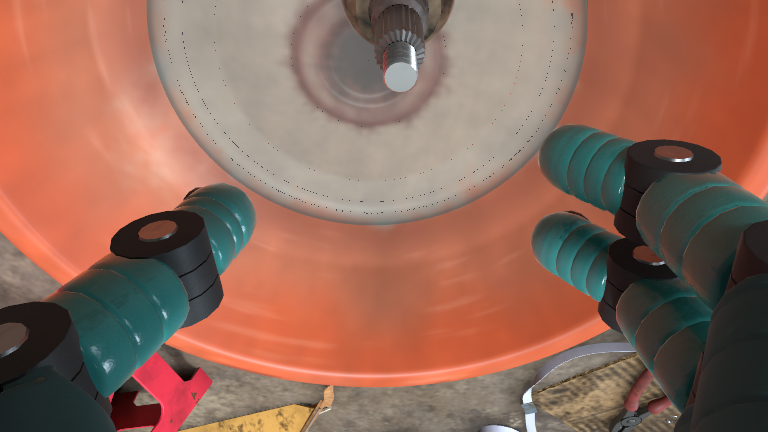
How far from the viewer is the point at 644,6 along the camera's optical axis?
0.988 ft

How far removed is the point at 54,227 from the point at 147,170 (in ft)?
0.246

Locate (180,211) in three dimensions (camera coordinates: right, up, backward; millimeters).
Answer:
(-44, 1, -112)

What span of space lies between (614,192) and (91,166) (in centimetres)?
33.9

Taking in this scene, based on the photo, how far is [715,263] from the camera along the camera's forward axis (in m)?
0.077

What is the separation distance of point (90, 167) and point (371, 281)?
228 mm

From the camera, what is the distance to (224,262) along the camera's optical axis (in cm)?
11.5

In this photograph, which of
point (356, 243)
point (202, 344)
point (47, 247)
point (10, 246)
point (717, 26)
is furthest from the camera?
point (10, 246)

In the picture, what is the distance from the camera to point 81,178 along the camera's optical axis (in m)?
0.338

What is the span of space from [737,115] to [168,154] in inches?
14.41

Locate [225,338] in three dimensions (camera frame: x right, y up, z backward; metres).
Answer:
(-0.121, -0.094, -0.399)

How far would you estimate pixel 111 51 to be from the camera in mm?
333

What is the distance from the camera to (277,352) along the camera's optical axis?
0.411 metres

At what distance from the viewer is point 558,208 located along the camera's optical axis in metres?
0.397

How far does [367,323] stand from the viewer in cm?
43.3

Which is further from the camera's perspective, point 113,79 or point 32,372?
point 113,79

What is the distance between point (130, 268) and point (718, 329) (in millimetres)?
92

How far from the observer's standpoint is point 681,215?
8.5 centimetres

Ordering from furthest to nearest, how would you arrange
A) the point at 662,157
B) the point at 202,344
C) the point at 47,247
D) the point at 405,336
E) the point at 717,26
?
the point at 405,336 → the point at 202,344 → the point at 47,247 → the point at 717,26 → the point at 662,157

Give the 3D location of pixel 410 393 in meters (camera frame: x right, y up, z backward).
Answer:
(0.035, -0.236, -0.694)

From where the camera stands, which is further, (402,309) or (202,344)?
(402,309)
